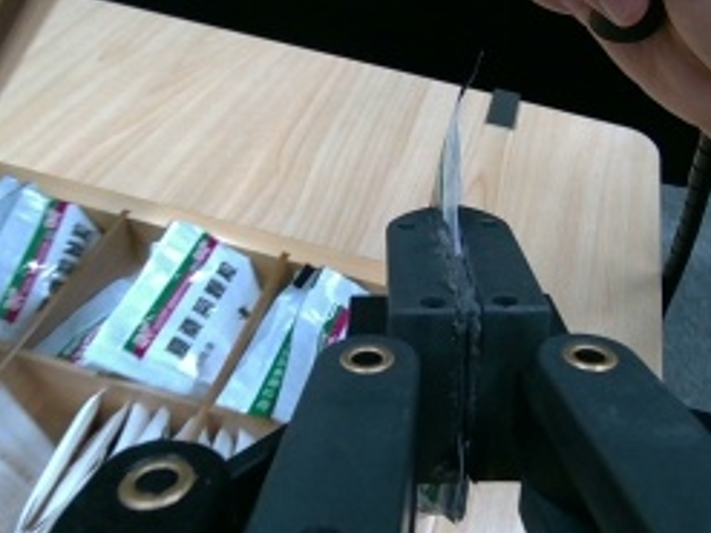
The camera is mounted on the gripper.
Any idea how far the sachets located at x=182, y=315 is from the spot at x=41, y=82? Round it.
About 30 centimetres.
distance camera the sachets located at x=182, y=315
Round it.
Roughly 23 centimetres.
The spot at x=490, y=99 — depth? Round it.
The spot at x=490, y=99 sits about 46 centimetres away.
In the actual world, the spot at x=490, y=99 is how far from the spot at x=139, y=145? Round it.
Approximately 25 centimetres.
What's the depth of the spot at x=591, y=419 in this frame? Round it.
Close to 7 centimetres.
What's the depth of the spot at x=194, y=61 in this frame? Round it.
About 47 centimetres from the camera.
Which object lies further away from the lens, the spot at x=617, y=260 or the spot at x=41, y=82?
The spot at x=41, y=82 lies farther out.
